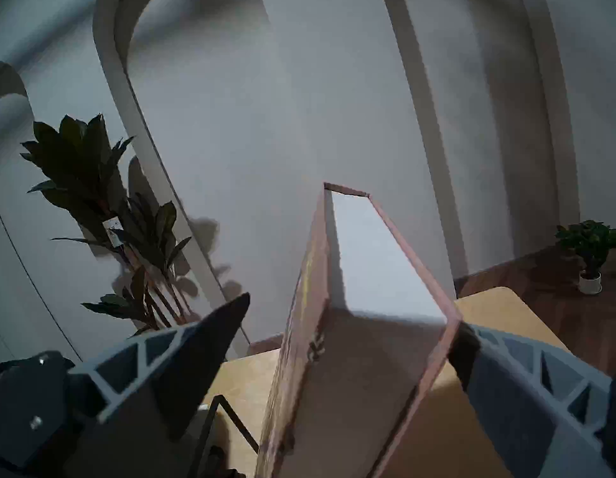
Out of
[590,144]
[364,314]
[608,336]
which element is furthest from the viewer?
[590,144]

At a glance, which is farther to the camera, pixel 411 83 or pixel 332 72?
pixel 411 83

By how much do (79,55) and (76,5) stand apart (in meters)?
0.264

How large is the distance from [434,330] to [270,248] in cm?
170.1

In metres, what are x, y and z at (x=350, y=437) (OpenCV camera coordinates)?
(0.014, 0.070, 0.103)

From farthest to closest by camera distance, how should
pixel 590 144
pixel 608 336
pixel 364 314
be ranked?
pixel 590 144 → pixel 608 336 → pixel 364 314

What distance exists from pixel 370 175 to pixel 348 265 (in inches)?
54.01

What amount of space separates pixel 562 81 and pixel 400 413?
1.840m

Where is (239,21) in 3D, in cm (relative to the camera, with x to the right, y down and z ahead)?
(-34.2, -104.2, 139.5)

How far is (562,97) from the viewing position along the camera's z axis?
126.5cm

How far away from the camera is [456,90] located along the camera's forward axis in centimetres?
144.4

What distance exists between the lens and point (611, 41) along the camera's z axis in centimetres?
110.2

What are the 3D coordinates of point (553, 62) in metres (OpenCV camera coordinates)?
(1.192, -0.875, 1.230)

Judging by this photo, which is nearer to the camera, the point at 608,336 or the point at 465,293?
the point at 608,336

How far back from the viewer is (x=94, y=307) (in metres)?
1.404

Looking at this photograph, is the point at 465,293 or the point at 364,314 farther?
the point at 465,293

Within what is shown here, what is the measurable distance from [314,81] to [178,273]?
116.3 cm

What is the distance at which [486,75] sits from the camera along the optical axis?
1.406 metres

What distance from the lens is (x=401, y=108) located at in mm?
1317

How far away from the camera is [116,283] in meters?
1.690

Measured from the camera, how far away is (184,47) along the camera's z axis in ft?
4.739

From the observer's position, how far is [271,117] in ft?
5.043

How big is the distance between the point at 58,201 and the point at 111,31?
0.898 m
